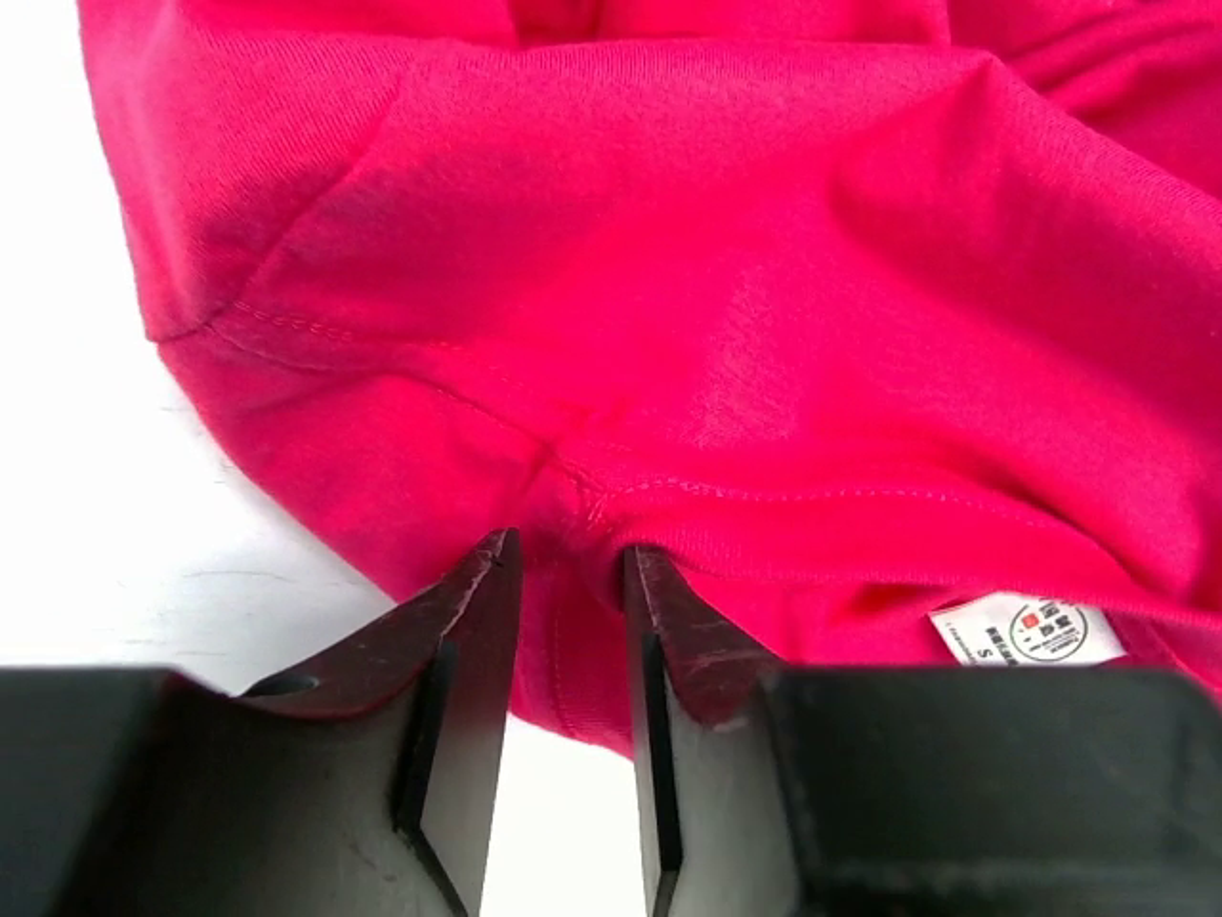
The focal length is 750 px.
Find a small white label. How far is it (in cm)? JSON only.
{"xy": [1003, 629], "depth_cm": 16.4}
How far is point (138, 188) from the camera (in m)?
0.101
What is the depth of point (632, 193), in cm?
11.6
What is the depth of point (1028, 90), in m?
0.116
